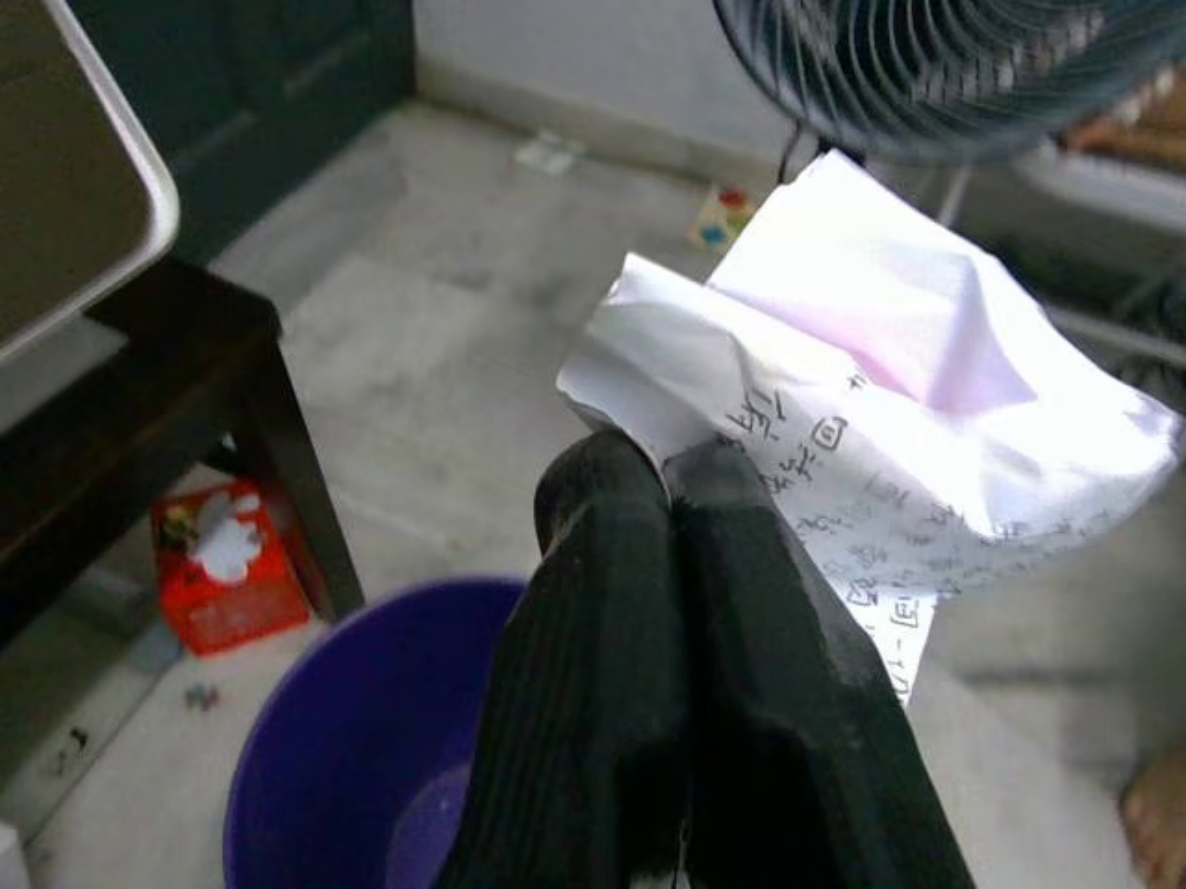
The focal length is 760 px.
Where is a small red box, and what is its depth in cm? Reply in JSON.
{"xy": [225, 573], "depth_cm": 69.5}
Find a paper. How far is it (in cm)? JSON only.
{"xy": [936, 443], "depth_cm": 9.2}
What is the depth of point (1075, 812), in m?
0.761
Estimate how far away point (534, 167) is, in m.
1.289
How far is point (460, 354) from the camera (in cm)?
101.8
